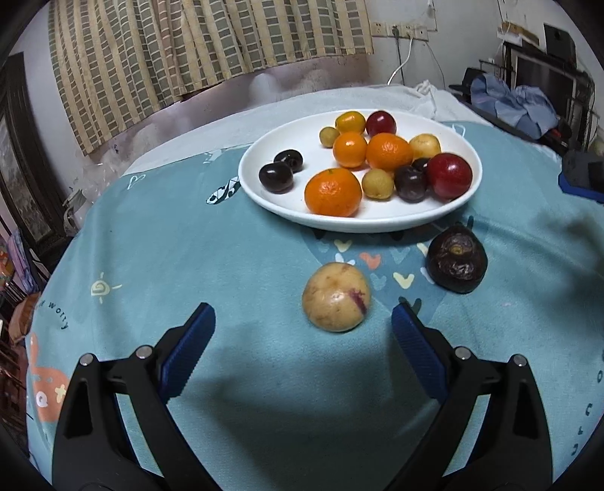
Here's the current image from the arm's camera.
Q1. Tell me how far into the scene the tablecloth at x=189, y=245 sits, measured from the camera. (Unit: meters) Leave out the unit.
A1. 0.207

Q2. i wonder if the yellow fruit at x=336, y=297 is wider than 0.02 m
(Y/N)
A2. Y

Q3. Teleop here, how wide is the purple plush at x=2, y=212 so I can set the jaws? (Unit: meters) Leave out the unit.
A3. no purple plush visible

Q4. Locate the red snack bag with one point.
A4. no red snack bag visible

